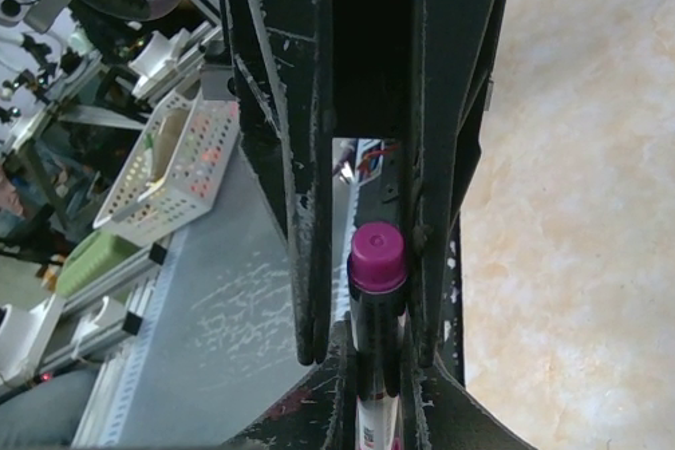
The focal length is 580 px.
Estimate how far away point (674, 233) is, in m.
0.358
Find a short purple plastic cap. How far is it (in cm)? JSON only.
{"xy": [378, 273], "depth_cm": 10.3}
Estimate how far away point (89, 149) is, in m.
3.352
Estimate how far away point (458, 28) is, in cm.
10.5
